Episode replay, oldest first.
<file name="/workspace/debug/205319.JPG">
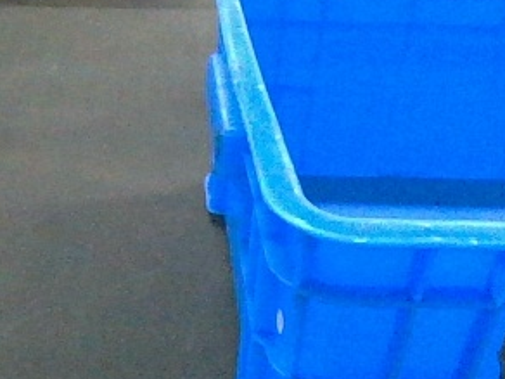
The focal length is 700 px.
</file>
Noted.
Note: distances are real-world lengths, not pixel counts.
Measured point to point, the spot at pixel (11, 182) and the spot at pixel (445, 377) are forty-one centimetres apart.
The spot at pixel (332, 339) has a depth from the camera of twenty-six centimetres.
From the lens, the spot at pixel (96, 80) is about seventy-eight centimetres away.
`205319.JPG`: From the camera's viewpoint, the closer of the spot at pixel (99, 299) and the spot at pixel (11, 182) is the spot at pixel (99, 299).
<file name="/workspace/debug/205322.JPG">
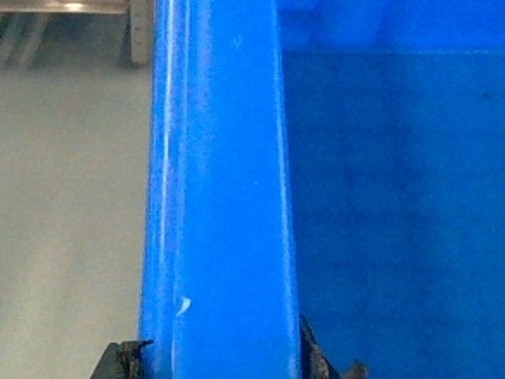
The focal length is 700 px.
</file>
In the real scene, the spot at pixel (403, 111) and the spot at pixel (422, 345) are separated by ten centimetres, point to point.
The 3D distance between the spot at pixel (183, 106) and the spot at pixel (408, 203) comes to nineteen centimetres.
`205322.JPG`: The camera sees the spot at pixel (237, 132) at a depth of ten centimetres.
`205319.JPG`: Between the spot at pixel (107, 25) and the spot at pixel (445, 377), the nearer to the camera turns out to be the spot at pixel (445, 377).
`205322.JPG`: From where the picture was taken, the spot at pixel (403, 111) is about thirty-one centimetres away.
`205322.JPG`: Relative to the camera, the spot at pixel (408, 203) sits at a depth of twenty-nine centimetres.
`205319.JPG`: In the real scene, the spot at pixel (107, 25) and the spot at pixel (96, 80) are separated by twenty centimetres, point to point.
